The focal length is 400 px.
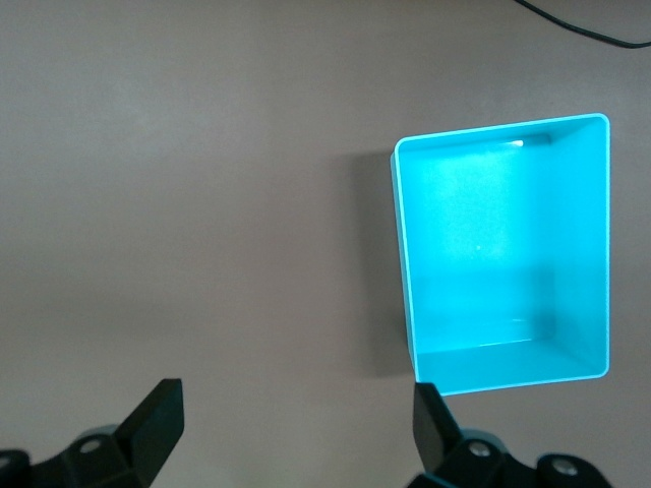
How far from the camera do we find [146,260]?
567 millimetres

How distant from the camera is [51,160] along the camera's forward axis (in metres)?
0.543

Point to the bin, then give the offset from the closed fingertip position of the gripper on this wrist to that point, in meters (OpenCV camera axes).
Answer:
[502, 371], offset (0.242, 0.107, 0.354)

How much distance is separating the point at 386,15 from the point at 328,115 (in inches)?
5.80

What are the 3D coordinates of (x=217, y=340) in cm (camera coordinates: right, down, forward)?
(-16.6, 14.2, 58.8)

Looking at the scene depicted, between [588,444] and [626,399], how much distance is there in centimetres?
9.3

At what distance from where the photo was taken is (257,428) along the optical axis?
61.3 cm

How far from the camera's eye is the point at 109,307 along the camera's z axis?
0.580m

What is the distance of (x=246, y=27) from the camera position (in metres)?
0.514

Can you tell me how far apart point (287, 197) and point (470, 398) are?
0.412 meters

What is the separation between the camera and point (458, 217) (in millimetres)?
554

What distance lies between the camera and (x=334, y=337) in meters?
0.587

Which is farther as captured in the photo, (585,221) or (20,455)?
(585,221)

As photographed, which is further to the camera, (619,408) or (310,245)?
(619,408)

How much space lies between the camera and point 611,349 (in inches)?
23.23

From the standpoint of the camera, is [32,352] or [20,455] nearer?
[20,455]

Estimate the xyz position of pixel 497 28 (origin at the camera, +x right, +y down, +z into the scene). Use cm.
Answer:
(22.4, -28.5, 51.3)

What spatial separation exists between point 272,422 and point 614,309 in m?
0.546
